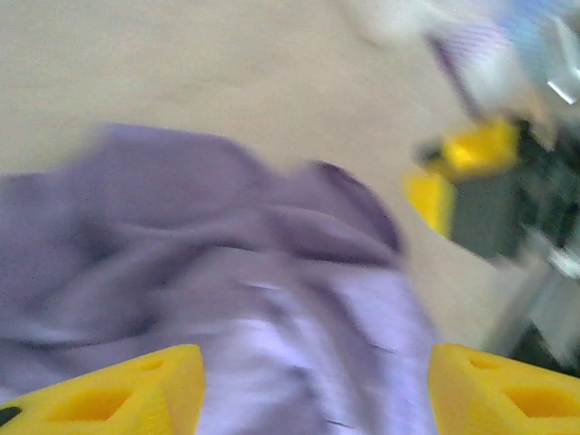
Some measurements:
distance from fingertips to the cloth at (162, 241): 157 millimeters
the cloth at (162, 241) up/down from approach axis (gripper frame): down: 38 millimeters
